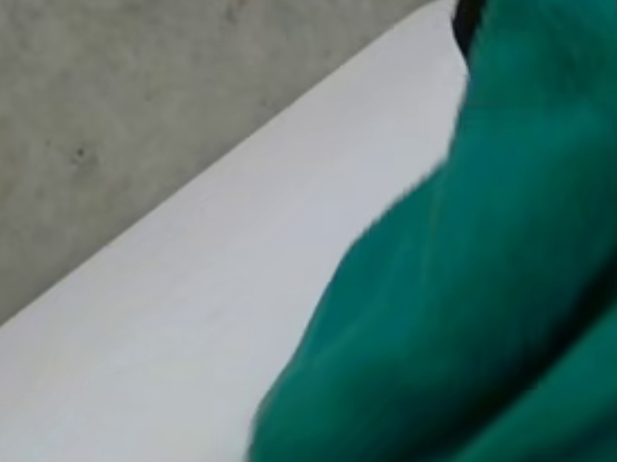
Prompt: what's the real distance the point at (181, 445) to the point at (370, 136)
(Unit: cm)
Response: Estimated: 32.6 centimetres.

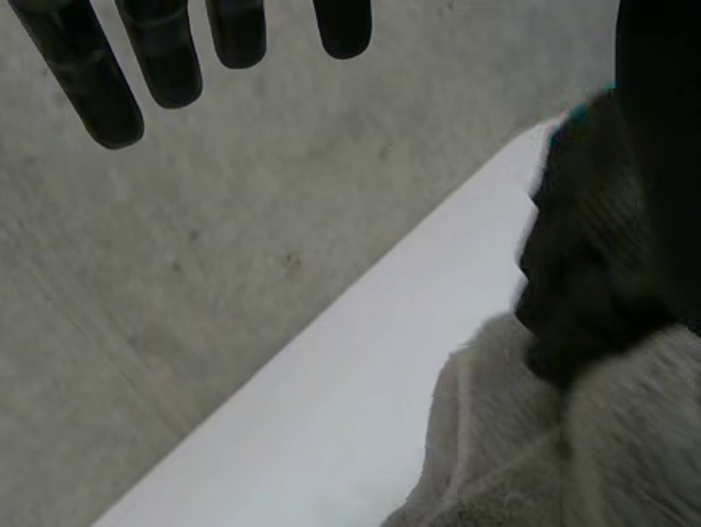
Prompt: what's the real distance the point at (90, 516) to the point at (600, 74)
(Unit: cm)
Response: Estimated: 101.1 centimetres.

